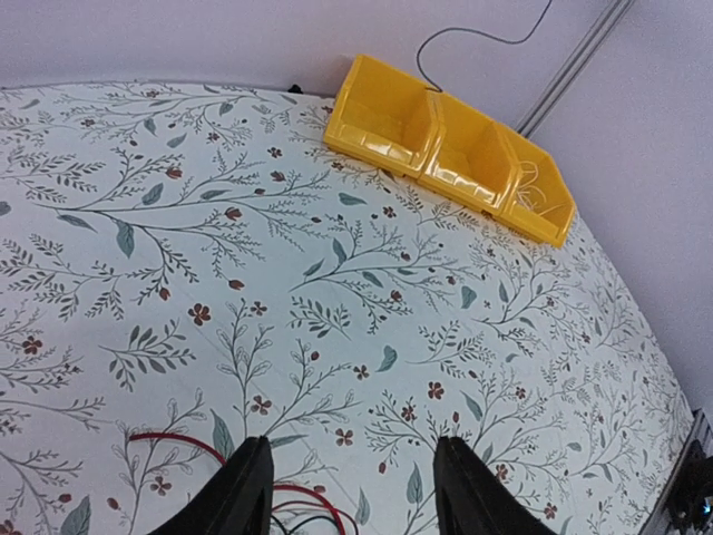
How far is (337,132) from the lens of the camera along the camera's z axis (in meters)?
0.403

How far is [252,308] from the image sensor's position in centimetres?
28.0

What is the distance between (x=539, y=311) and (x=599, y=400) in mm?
140

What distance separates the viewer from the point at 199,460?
20.0 centimetres

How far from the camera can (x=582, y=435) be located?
334mm

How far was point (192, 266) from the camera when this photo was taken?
27.9 centimetres

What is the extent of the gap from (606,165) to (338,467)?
2.491 ft

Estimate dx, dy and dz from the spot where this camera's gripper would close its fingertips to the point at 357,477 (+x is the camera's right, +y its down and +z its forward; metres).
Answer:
(0.002, 0.096, 0.139)

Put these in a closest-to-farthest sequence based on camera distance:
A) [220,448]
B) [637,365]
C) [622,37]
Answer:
[220,448]
[637,365]
[622,37]

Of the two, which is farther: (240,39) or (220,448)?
(240,39)

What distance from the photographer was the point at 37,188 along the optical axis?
0.251 m

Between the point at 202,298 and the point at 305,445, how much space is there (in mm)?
130

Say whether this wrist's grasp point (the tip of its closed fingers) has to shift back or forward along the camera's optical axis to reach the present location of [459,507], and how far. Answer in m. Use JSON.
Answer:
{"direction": "back", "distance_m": 0.022}

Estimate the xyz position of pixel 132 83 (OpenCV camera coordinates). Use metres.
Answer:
(-0.271, -0.220, 0.377)

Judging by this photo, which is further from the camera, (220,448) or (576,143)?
(576,143)

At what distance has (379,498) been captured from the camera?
0.228 meters

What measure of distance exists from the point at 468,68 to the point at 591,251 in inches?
15.78

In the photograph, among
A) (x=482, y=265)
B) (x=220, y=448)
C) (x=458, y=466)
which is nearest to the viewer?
(x=458, y=466)

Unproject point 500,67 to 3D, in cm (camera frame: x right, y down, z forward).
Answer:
(28.6, -37.6, 63.2)

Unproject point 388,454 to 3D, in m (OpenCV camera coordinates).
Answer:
(0.026, 0.139, 0.251)

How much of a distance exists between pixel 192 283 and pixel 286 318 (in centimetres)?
7.8

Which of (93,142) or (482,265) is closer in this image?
(93,142)

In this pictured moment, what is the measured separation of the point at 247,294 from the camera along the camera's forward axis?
0.938 feet

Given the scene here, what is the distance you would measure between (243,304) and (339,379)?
0.300 ft

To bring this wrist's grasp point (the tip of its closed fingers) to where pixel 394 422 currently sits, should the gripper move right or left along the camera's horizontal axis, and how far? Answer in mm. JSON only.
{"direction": "right", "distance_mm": 31}

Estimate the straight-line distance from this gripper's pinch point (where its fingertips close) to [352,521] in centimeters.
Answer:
16.8

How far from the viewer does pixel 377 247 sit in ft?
1.223
